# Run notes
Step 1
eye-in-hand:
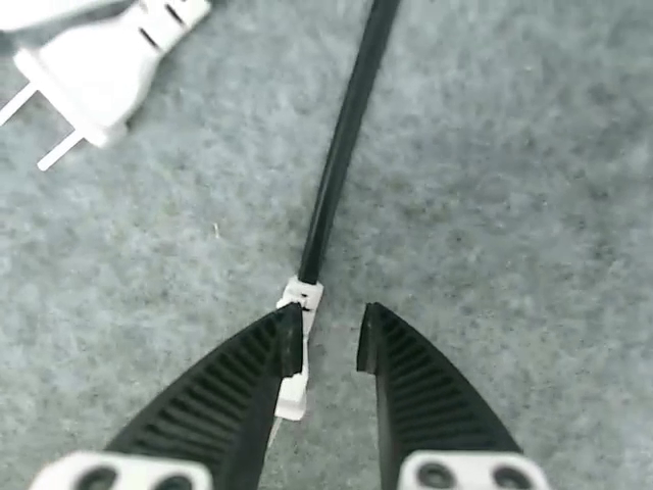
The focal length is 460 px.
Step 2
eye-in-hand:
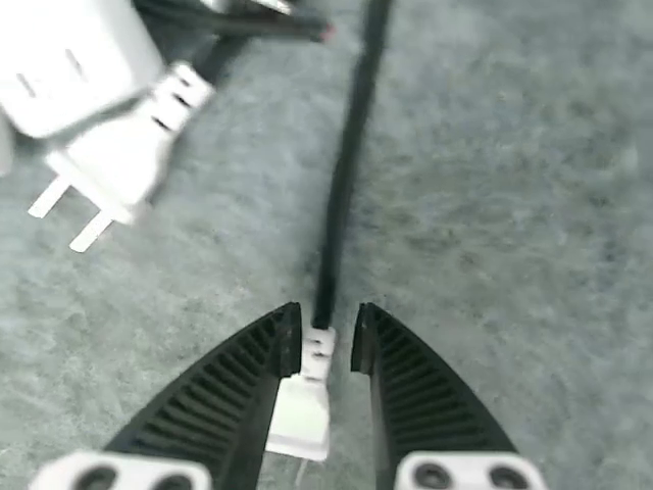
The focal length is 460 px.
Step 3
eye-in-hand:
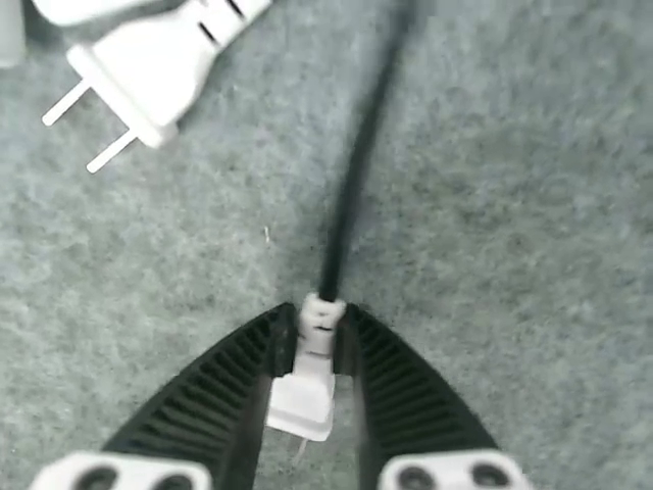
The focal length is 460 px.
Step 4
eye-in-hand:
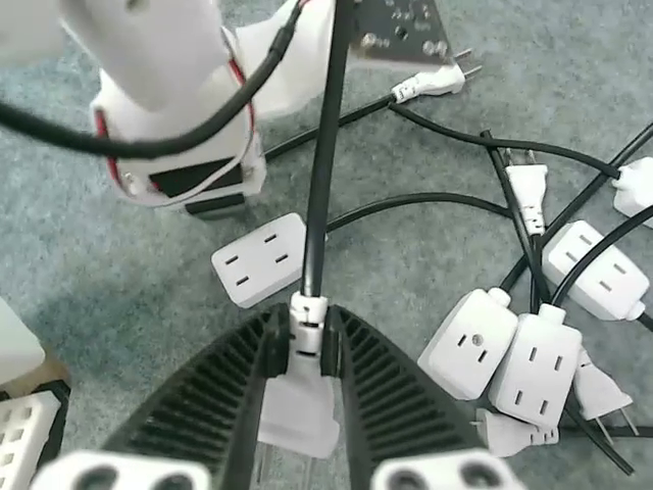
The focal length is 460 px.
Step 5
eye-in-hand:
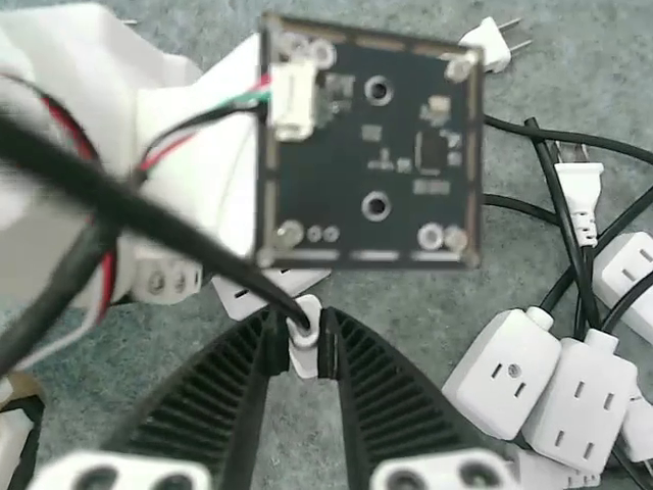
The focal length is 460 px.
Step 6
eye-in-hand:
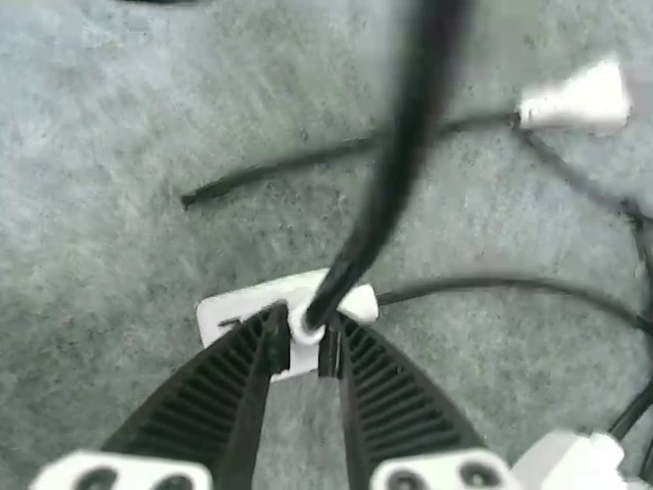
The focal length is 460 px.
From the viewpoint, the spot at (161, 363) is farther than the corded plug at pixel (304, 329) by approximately 1 inch.
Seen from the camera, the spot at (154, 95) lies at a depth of 6 inches.
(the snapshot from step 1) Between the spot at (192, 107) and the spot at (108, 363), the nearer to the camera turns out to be the spot at (192, 107).
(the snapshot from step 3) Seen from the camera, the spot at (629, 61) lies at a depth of 4 inches.
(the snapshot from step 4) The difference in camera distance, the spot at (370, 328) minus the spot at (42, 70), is -6 inches.
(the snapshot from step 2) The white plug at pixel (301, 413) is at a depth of 5 inches.
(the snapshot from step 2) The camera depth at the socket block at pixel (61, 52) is 4 inches.
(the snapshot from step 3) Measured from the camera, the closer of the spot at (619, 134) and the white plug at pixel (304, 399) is the spot at (619, 134).
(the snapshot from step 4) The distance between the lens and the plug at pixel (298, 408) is 5 inches.
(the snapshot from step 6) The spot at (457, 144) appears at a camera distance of 7 inches.
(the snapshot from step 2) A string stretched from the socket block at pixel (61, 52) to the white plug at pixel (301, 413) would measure 4 inches.
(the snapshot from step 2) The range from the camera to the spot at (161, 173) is 5 inches.
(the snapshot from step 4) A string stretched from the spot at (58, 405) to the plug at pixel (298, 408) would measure 7 inches.
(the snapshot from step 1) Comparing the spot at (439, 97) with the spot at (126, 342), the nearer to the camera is the spot at (439, 97).
